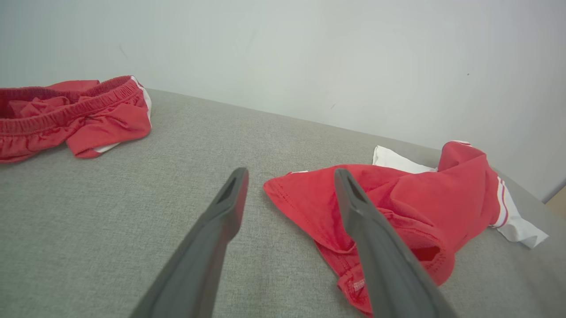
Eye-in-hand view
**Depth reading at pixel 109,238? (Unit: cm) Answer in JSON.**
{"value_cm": 17.3}

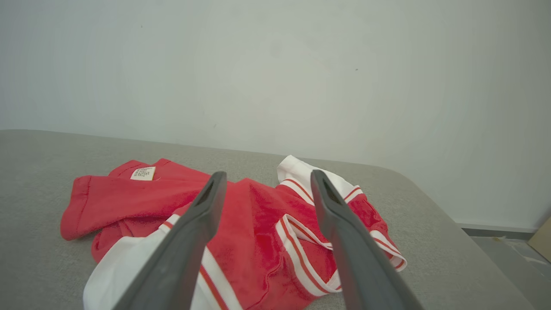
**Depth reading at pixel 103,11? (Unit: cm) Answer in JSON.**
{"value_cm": 51.4}

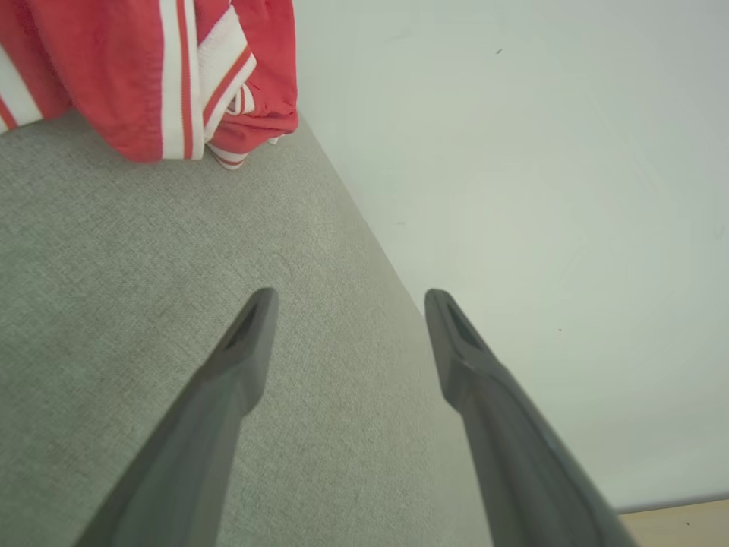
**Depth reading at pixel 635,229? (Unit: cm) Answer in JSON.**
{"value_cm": 68.5}

